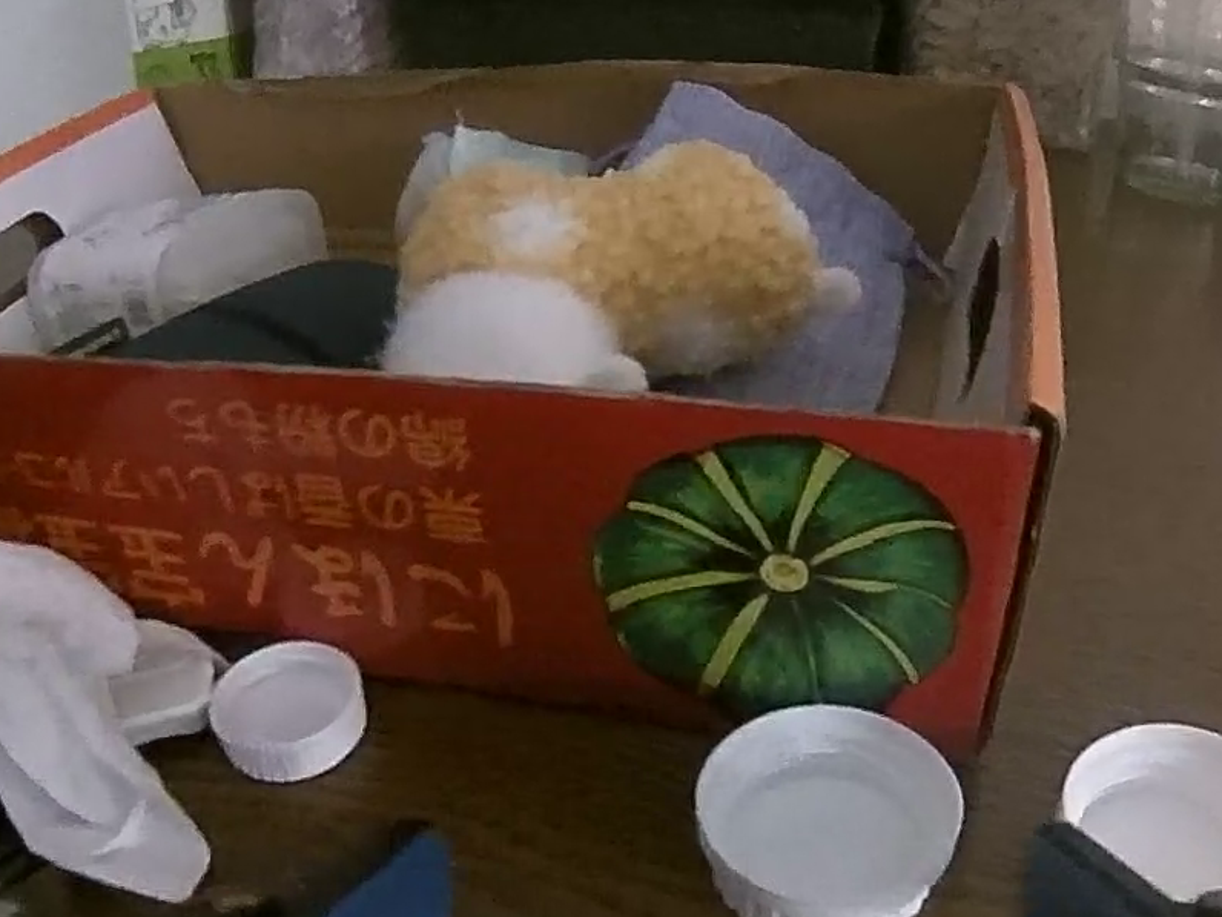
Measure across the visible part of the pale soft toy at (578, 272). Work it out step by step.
True size: about 9.9 cm
Endpoints: (399, 293), (815, 245)
Size in pixels = sqrt((815 - 399)^2 + (293 - 245)^2) = 419 px
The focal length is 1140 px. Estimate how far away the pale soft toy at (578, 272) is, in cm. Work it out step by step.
Depth = focal length * true size / size in pixels = 1140 * 9.9 / 419 = 26.9 cm
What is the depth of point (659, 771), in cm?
20.1
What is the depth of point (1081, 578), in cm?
25.0
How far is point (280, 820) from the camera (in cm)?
18.9
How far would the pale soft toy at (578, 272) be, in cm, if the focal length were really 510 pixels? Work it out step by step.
Depth = focal length * true size / size in pixels = 510 * 9.9 / 419 = 12.1 cm
